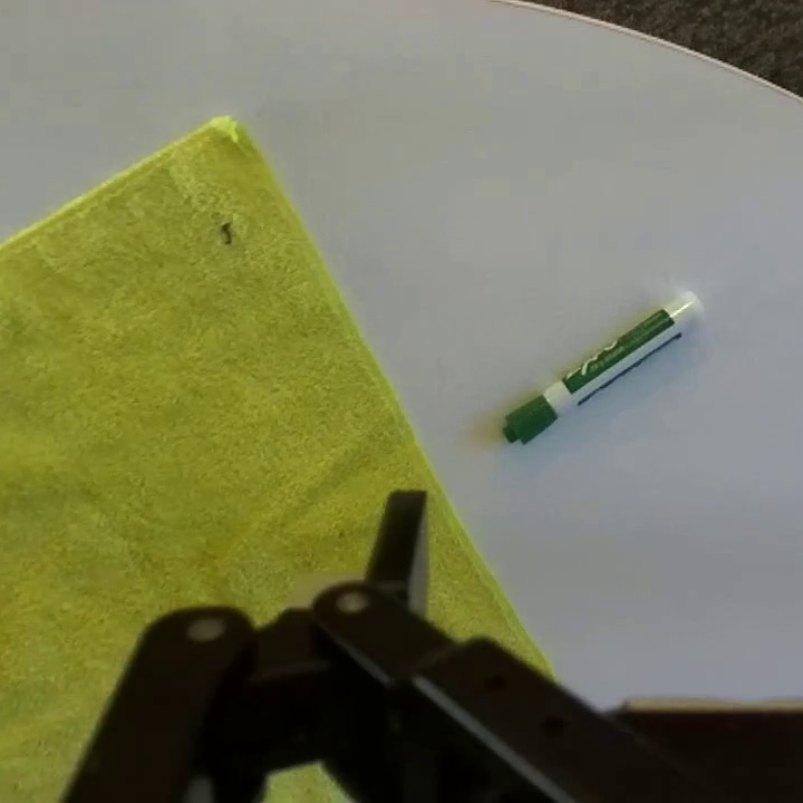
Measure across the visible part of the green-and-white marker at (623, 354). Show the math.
True size ≈ 12.3 cm
Opposite edges: (505, 437), (699, 302)
Size in the image = √((699 − 505)² + (437 − 302)²) = 236 px
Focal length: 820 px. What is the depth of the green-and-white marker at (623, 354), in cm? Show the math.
Distance from the camera = focal length × true size ÷ size in the image = 820 × 12.3 ÷ 236 = 42.7 cm
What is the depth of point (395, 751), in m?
0.100
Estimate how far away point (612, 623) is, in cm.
47.8
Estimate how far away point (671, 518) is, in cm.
45.9
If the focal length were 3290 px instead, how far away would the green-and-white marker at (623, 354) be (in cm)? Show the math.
Distance from the camera = focal length × true size ÷ size in the image = 3290 × 12.3 ÷ 236 = 171.5 cm
